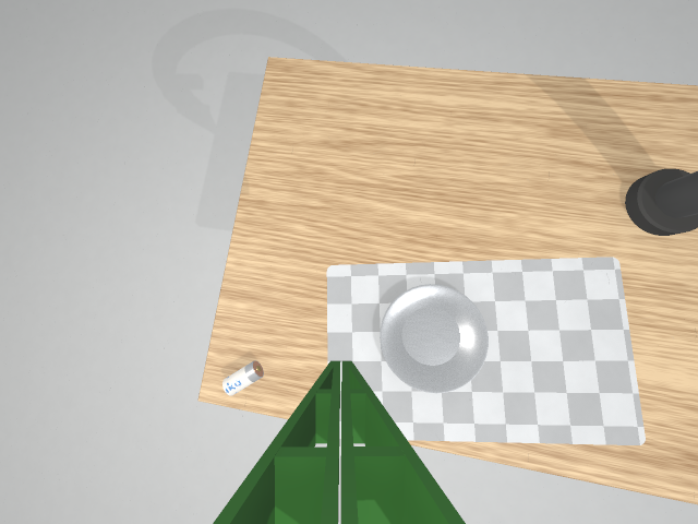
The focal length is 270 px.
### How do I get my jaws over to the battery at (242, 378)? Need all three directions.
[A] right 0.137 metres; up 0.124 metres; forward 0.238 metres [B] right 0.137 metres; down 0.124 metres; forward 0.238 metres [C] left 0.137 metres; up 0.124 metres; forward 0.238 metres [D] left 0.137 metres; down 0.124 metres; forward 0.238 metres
D

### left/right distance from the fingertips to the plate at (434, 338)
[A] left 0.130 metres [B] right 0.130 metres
B

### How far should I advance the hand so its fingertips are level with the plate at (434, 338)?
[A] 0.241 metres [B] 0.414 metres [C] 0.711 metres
A

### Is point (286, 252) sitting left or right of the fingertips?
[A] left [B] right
A

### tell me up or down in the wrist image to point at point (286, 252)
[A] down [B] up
B

